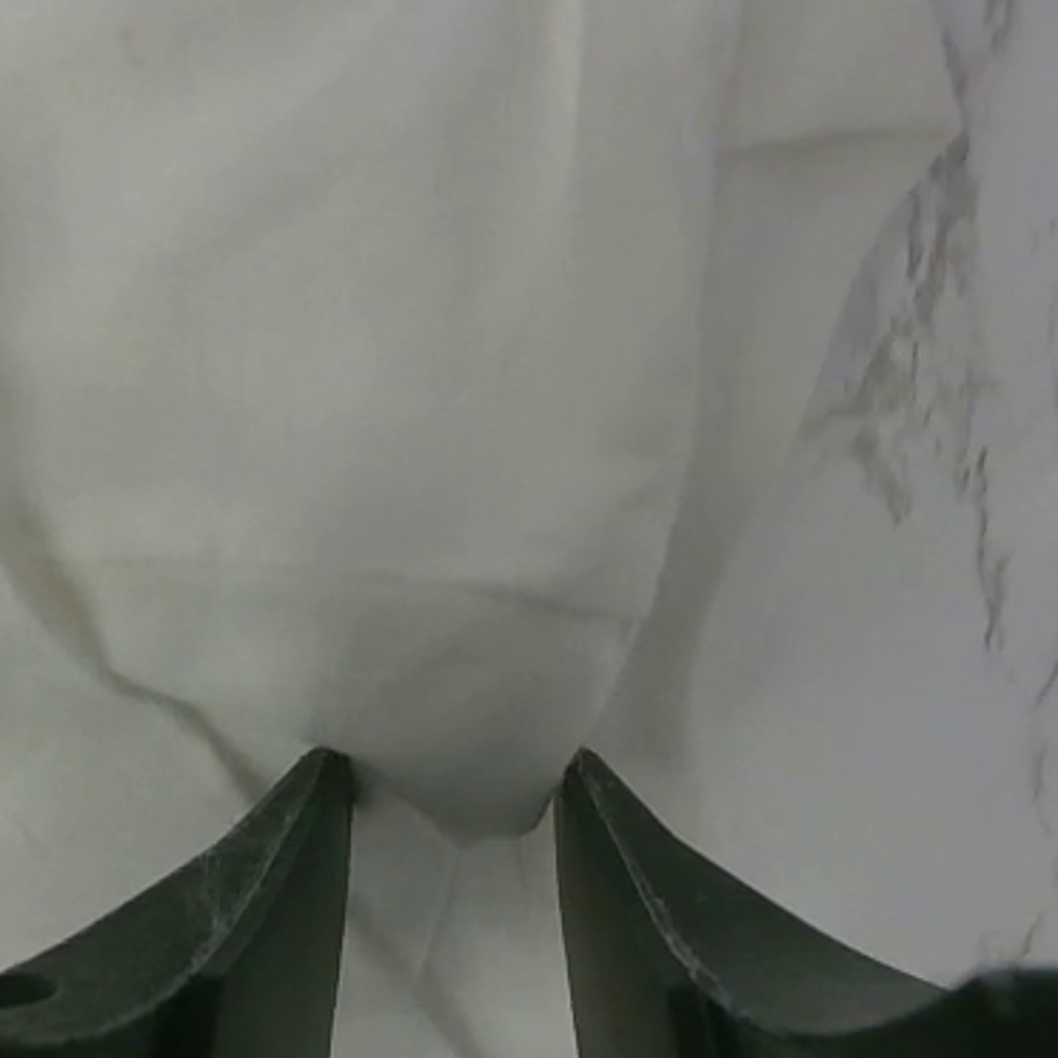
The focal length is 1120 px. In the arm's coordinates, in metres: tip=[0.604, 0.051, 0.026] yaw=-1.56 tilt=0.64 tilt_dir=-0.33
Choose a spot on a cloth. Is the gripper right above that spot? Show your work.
Cloth: pixel (135, 366)
Going straight down, the gripper lands at: (441, 762)
Error right in the picture: about -0.036 m
Error up in the picture: about 0.053 m
Picture right, in the arm's axes = (cos(yaw), sin(yaw)) = (cos(-1.56), sin(-1.56)) = (0.011, -1.000)
Picture up, in the arm's axes = (-sin(yaw), cos(yaw)) = (1.000, 0.011)
Move = error right * picture right + error up * picture up = -0.036 * (0.011, -1.000) + 0.053 * (1.000, 0.011) = (0.053, 0.037) m
Goal = tip + move = (0.604, 0.051) + (0.053, 0.037) = (0.657, 0.088) m
Distance to move = sqrt(0.053^2 + 0.037^2) = 0.065 m
Lined up (within 0.02 m)? 0.065 >= 0.02, so no
